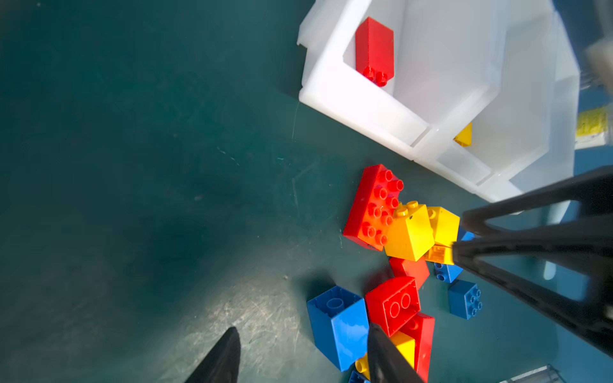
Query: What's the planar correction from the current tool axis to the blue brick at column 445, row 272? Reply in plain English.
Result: The sideways and vertical offset from the gripper's axis to the blue brick at column 445, row 272 is 16.7 cm to the right and 8.6 cm down.
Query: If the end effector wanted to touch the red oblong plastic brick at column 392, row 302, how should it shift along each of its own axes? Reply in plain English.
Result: The hand-frame displacement from the fingertips to the red oblong plastic brick at column 392, row 302 is 8.0 cm to the right, 6.5 cm down and 6.9 cm forward.
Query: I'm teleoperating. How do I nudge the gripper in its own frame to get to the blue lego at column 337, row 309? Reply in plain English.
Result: The hand-frame displacement from the fingertips to the blue lego at column 337, row 309 is 2.6 cm to the right, 4.3 cm down and 4.5 cm forward.
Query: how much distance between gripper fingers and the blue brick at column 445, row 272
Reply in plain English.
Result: The distance from the fingertips to the blue brick at column 445, row 272 is 22.6 cm.
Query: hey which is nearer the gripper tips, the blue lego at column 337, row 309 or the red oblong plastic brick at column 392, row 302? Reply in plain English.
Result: Checking the blue lego at column 337, row 309 against the red oblong plastic brick at column 392, row 302, the one nearer my gripper is the blue lego.
